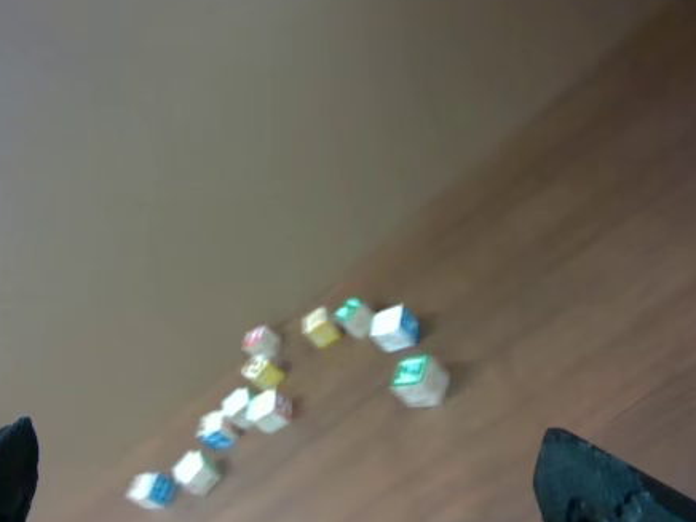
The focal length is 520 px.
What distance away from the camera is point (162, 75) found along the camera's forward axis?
1.815ft

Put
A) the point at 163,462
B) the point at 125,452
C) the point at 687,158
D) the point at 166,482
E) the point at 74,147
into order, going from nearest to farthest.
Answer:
the point at 687,158, the point at 74,147, the point at 166,482, the point at 163,462, the point at 125,452

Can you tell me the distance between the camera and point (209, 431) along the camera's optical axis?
58.1 cm

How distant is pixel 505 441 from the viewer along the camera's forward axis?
1.231 ft

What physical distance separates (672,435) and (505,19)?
1.582 ft

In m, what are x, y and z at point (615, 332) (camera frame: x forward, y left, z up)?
(0.384, -0.185, -0.050)

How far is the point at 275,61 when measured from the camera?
57.5cm

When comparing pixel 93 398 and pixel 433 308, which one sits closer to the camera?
pixel 433 308

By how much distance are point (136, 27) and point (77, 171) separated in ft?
0.58

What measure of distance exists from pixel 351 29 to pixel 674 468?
496 millimetres

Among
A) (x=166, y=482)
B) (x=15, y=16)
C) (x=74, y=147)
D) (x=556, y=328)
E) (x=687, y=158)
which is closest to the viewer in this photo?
(x=556, y=328)

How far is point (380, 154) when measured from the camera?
0.64 m

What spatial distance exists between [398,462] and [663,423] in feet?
0.61

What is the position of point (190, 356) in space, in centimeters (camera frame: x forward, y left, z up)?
(69.8, 21.9, -13.3)

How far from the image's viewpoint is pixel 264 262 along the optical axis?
0.67 metres

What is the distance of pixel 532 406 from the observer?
0.38 m

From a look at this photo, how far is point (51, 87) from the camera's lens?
53.1cm

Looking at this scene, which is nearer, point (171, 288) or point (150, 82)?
point (150, 82)

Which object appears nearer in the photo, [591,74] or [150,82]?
[150,82]

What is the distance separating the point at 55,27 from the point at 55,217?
0.21 meters

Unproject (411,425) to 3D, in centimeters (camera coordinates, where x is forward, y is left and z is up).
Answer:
(43.9, -5.1, -13.7)

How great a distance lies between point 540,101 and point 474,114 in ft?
0.27

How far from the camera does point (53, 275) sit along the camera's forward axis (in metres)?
0.61
